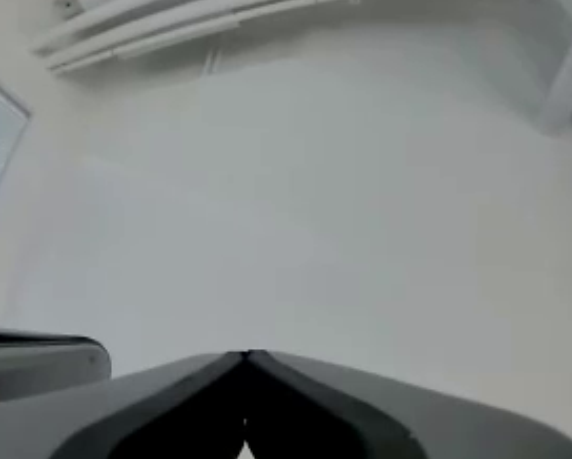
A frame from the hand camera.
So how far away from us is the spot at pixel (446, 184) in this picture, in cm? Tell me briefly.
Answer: The spot at pixel (446, 184) appears at a camera distance of 120.1 centimeters.
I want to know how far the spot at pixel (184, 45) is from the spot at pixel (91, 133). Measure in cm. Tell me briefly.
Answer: distance from the spot at pixel (184, 45) to the spot at pixel (91, 133) is roughly 92.9 centimeters
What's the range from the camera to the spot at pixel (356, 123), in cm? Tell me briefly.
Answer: The spot at pixel (356, 123) lies at roughly 139.9 centimeters from the camera.
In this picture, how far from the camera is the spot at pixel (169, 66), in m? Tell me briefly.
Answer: The range from the camera to the spot at pixel (169, 66) is 1.941 meters.
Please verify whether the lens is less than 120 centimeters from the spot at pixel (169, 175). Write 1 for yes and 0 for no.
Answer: 0
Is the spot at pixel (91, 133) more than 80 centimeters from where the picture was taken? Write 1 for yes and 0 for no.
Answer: 1
